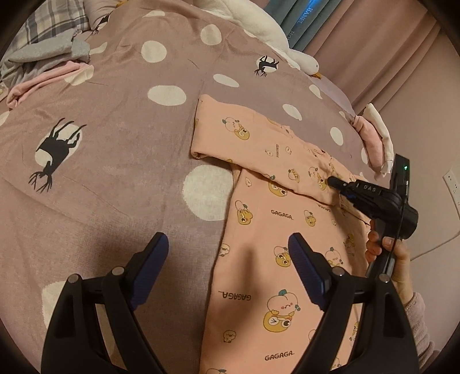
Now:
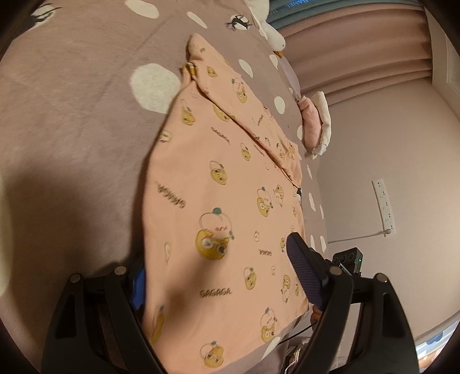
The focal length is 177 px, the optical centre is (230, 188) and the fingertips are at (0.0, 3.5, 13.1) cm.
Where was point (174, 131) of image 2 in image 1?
[231, 241]
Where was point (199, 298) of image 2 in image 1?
[264, 361]
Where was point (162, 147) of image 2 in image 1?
[223, 260]
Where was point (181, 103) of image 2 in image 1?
[236, 205]
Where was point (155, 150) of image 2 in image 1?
[217, 265]
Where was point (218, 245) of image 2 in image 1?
[283, 320]
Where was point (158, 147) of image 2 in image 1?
[219, 261]
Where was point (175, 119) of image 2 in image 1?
[233, 226]
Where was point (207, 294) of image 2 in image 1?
[271, 357]
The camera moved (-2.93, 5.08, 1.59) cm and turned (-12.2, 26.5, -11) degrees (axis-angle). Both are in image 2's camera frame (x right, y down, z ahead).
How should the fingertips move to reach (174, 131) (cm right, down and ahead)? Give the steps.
In image 1: (231, 241)
Lens distortion: too large to triangulate
Depth ≈ 13.1 cm
Right of the camera ≈ -4.5 cm
Down from the camera ≈ -4.5 cm
From the fingertips = (right, down, depth) - fingertips = (-4.5, -4.5, 13.1) - (0.0, 3.5, 13.1) = (-4.5, -8.0, 0.0) cm
Would closing now pinch that exact spot? no
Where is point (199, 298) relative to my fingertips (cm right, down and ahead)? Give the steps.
In image 1: (264, 361)
Lens distortion: too large to triangulate
Depth ≈ 11.0 cm
Right of the camera ≈ -2.2 cm
Down from the camera ≈ 8.1 cm
From the fingertips = (right, down, depth) - fingertips = (-2.2, 8.1, 11.0) - (0.0, 3.5, 13.1) = (-2.2, 4.6, -2.1) cm
Would closing now pinch that exact spot? no
